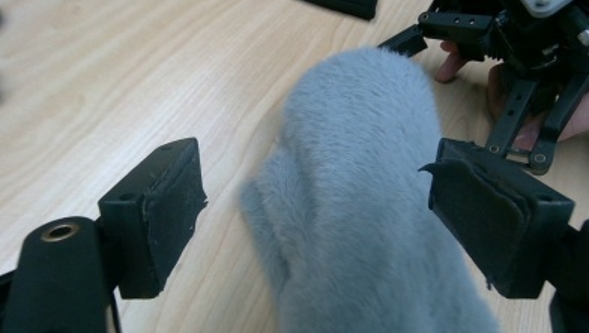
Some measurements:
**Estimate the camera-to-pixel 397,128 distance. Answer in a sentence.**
Looking through the camera, pixel 397,128 is about 0.169 m away.

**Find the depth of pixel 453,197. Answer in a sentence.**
From where the picture was taken, pixel 453,197 is about 0.095 m away.

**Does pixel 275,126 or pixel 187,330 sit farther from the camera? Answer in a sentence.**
Of pixel 275,126 and pixel 187,330, the more remote from the camera is pixel 275,126.

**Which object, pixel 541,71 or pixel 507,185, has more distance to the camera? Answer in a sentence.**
For pixel 541,71 versus pixel 507,185, the deeper object is pixel 541,71.

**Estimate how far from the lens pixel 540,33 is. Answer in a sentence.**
Pixel 540,33 lies at roughly 0.184 m from the camera.

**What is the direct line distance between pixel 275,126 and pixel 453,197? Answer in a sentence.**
The estimated distance from pixel 453,197 to pixel 275,126 is 0.150 m.

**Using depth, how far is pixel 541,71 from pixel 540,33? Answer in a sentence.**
The Euclidean distance from pixel 541,71 to pixel 540,33 measures 0.021 m.

